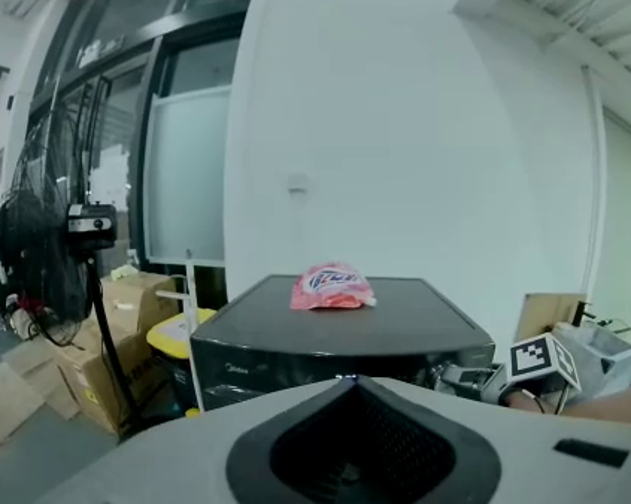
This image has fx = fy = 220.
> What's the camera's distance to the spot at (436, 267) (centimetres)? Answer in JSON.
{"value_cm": 102.1}
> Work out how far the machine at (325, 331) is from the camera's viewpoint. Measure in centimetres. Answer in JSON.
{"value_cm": 41.0}
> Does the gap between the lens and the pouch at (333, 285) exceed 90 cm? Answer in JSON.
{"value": false}
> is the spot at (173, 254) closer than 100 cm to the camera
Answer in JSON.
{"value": false}
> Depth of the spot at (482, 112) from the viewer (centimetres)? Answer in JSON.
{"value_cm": 86.9}
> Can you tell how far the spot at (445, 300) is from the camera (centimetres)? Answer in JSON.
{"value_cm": 54.9}
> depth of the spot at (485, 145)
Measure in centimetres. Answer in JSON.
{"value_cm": 89.4}
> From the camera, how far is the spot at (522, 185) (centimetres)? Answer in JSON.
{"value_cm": 89.2}
